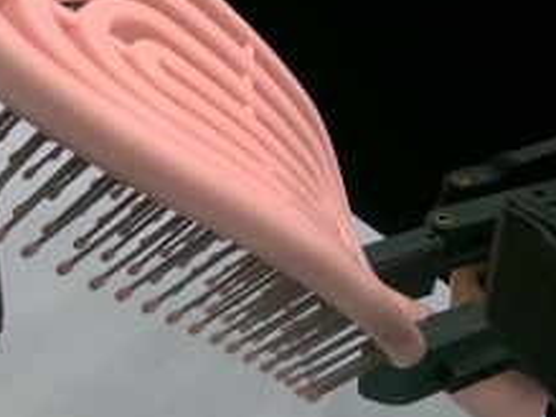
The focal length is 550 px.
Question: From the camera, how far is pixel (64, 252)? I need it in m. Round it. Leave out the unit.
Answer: 0.26

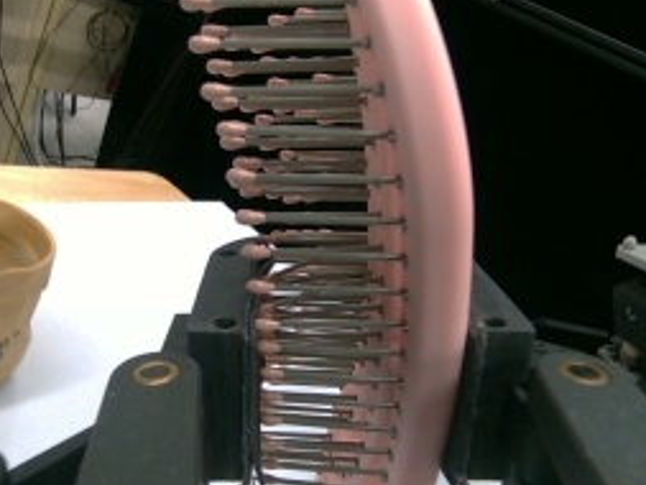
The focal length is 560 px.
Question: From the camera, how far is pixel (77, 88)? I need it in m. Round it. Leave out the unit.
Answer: 1.58

